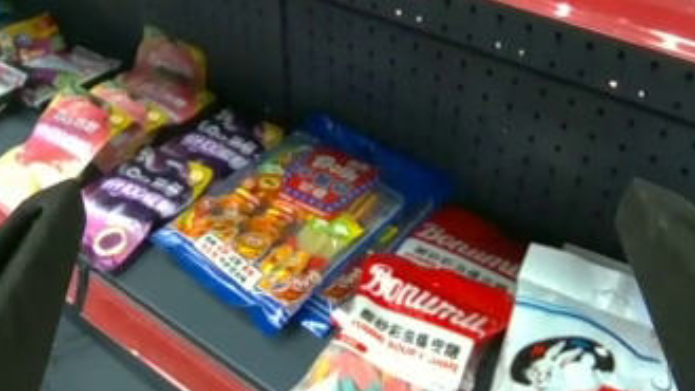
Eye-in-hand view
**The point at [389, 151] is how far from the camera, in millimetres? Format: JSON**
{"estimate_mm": 726}

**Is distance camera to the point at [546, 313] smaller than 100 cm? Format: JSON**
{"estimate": true}

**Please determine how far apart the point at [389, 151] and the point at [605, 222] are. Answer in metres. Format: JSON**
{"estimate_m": 0.217}

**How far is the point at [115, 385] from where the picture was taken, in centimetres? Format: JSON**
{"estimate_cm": 100.3}

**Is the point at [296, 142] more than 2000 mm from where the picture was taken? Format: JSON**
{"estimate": false}

